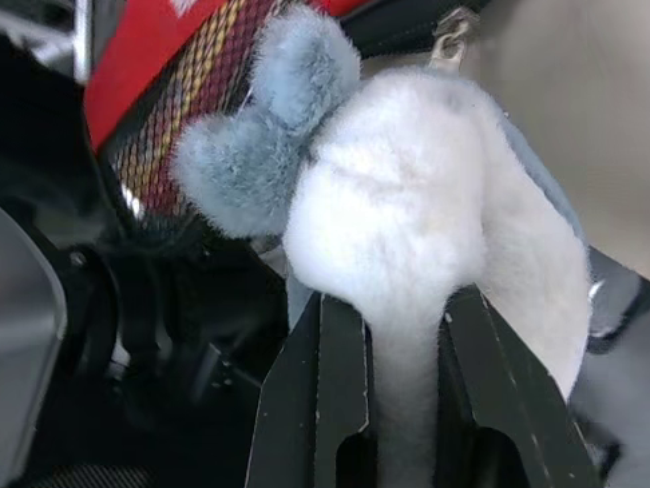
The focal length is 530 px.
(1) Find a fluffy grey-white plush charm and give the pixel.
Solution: 399,191
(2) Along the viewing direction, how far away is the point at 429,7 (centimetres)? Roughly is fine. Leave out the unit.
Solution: 15
